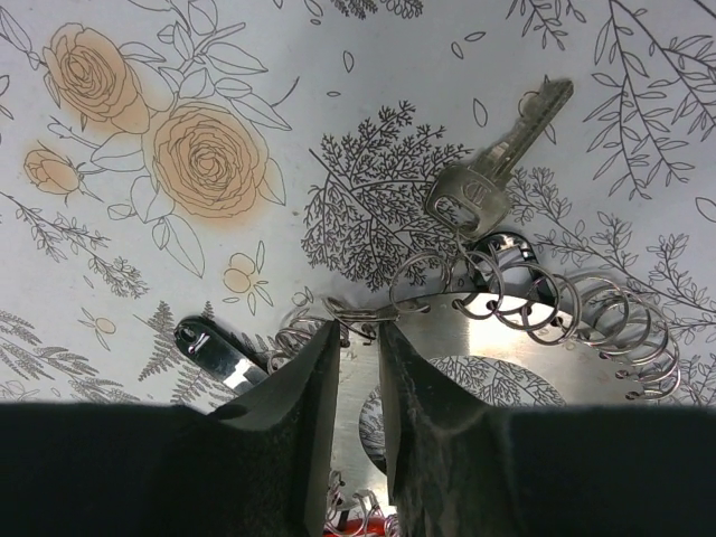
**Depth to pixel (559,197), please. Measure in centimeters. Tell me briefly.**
Pixel (559,197) appears at a camera distance of 13.4 cm.

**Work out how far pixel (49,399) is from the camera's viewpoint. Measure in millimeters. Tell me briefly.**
Along the camera's viewing axis, pixel (49,399) is 210 mm out.

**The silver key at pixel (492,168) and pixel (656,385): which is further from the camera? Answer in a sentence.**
In this photo, of the silver key at pixel (492,168) and pixel (656,385), the more distant one is pixel (656,385).

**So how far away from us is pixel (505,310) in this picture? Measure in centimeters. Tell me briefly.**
The distance between the lens and pixel (505,310) is 15.2 cm.

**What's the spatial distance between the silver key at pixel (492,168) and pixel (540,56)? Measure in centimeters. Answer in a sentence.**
A straight line from the silver key at pixel (492,168) to pixel (540,56) would be 3.2 cm long.

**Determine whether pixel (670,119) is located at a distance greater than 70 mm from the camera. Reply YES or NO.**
YES

